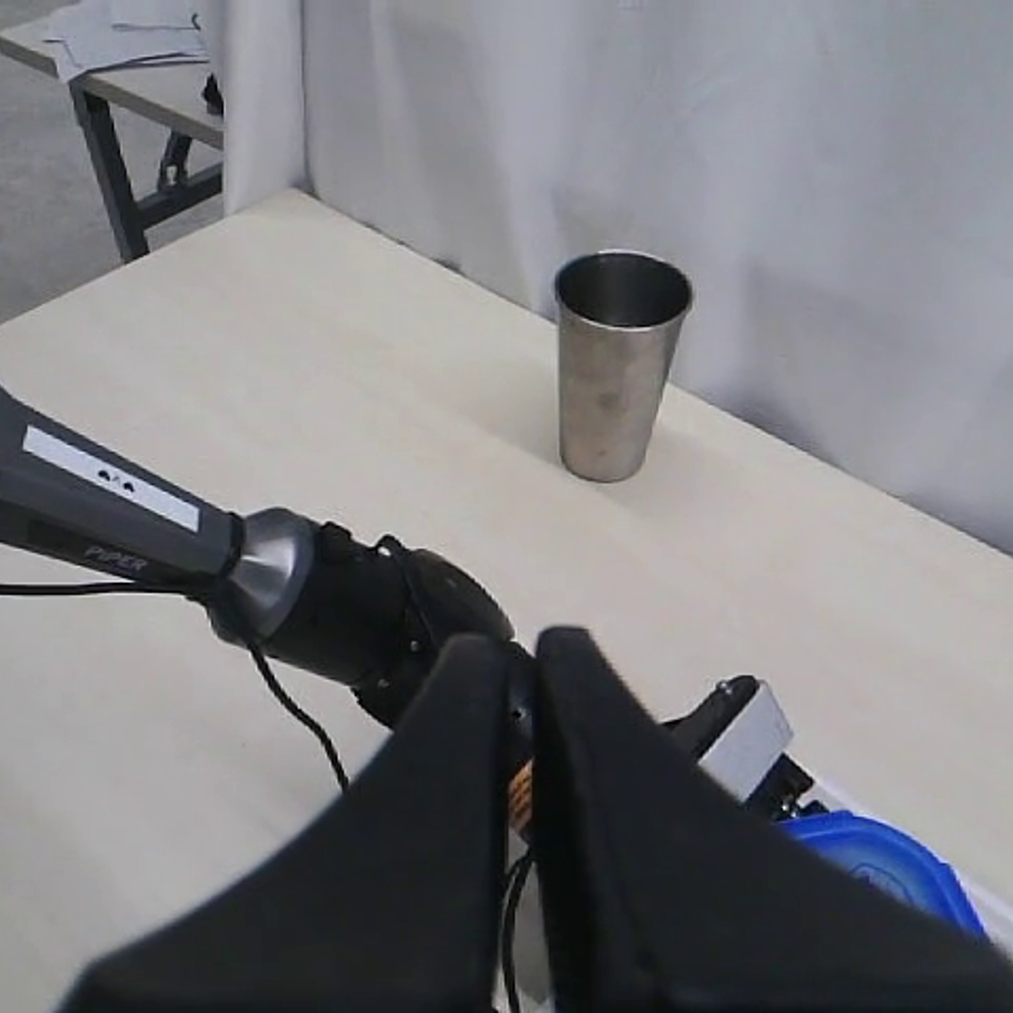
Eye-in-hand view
If you kept only the pixel columns with index above width / 2, would the blue lid still be visible?
Yes

Would the steel cup need a longer hook than the blue lid to pull it in to the camera?
Yes

If the blue lid gets picked up only if it is not closer to the camera than the steel cup, does the blue lid get picked up?
No

If the goal is to get the blue lid farther from the photo's vertical midline, should I tap its right or left side?
Left

